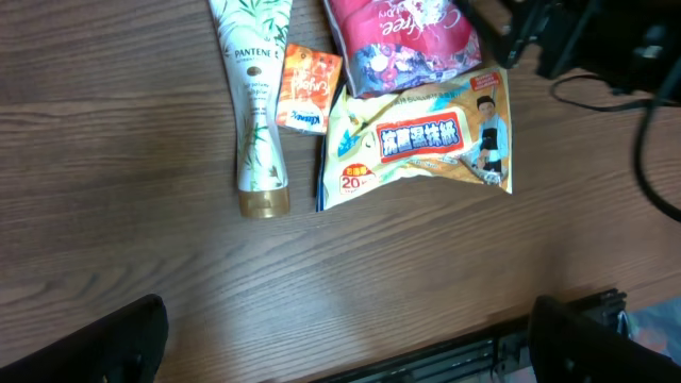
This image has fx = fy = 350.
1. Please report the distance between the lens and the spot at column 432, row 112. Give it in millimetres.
344 millimetres
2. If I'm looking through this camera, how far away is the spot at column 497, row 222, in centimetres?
46.1 centimetres
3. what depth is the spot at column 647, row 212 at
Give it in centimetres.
54.0 centimetres
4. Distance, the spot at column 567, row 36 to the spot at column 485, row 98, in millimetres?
122 millimetres
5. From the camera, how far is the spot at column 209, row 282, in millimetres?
372 millimetres
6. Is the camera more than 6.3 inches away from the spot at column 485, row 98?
yes
